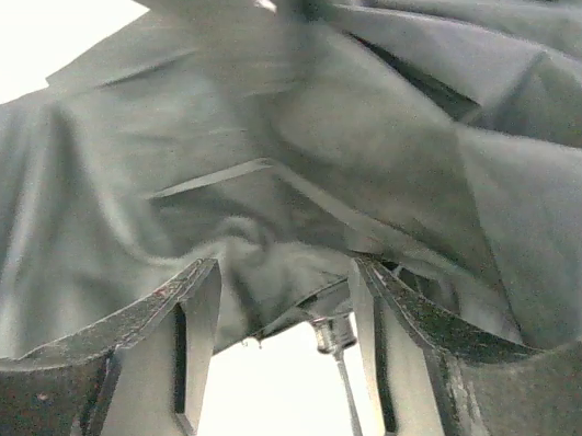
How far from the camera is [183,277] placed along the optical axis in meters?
0.12

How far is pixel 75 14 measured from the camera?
0.876 feet

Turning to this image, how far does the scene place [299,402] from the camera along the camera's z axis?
240mm

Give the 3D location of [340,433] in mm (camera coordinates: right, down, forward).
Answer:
(27, 117, 234)

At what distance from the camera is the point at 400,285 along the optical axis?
0.11 meters

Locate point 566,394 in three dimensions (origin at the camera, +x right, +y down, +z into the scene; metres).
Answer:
(0.023, 0.015, 0.035)

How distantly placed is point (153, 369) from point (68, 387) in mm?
31

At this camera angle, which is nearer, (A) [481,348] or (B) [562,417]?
(B) [562,417]

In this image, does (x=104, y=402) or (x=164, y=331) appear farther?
(x=164, y=331)

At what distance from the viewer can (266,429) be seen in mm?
248

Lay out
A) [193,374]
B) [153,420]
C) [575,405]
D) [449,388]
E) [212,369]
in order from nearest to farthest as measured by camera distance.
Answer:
[575,405] < [449,388] < [153,420] < [193,374] < [212,369]

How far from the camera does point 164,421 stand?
9.3 cm

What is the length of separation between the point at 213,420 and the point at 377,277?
0.19 metres

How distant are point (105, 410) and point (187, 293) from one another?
0.148 feet

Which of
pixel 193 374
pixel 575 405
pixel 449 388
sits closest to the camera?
pixel 575 405

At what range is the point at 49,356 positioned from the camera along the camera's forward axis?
0.230 ft

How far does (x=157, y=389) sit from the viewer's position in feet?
0.29

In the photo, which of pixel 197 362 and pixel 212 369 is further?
pixel 212 369

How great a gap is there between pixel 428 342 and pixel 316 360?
0.17 metres

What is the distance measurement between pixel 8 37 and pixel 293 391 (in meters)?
0.29

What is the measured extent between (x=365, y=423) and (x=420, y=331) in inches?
6.83

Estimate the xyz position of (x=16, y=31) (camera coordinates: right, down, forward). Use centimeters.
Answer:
(-17.8, -12.2, 28.0)

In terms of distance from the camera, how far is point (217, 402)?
0.26 m
